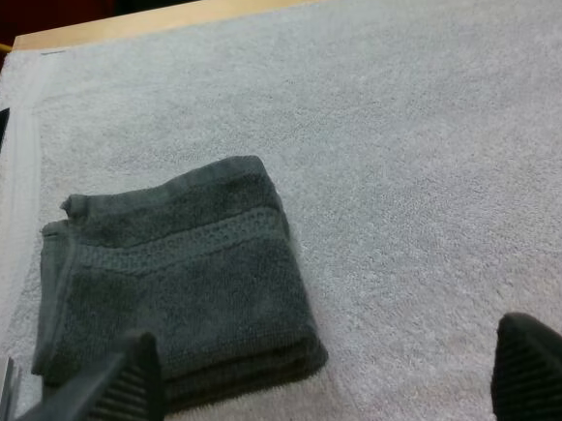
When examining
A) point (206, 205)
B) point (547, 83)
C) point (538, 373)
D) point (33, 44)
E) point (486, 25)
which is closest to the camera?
point (538, 373)

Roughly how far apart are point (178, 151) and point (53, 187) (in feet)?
0.340

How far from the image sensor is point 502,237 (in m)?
0.397

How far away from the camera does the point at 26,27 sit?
3.756ft

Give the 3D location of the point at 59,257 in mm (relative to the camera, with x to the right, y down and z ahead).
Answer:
(-132, 28, 359)

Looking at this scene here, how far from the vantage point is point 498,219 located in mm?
408

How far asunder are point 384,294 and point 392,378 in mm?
59

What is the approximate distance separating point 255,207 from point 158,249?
0.212ft

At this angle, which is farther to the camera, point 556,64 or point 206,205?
point 556,64

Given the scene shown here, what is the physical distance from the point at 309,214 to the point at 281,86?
161mm

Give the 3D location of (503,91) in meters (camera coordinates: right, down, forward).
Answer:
(0.189, -0.101, 0.499)

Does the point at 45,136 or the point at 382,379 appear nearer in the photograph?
the point at 382,379

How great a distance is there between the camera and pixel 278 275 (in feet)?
1.078

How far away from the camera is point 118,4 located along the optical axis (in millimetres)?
1225

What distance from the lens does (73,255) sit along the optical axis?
0.355 m

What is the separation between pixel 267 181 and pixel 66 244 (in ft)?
0.424

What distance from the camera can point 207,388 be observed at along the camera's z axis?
326mm

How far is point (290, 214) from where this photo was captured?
43.5 cm

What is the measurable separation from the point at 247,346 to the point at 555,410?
0.778 ft

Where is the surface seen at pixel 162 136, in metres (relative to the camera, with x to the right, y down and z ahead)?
(-0.103, -0.064, 0.516)

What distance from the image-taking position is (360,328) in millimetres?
363

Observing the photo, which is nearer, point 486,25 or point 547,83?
point 547,83

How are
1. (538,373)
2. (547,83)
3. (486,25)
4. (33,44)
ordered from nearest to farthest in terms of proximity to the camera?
(538,373)
(547,83)
(486,25)
(33,44)
